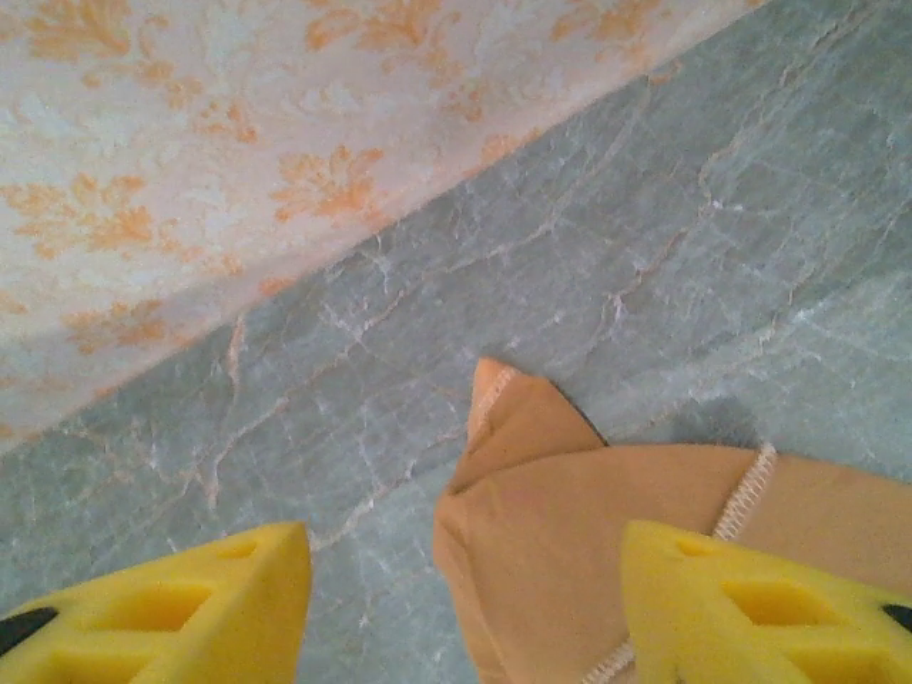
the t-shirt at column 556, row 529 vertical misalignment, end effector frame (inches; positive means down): 3.1
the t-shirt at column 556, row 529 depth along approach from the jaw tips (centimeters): 8.3
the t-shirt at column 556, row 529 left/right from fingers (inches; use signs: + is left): -1.3
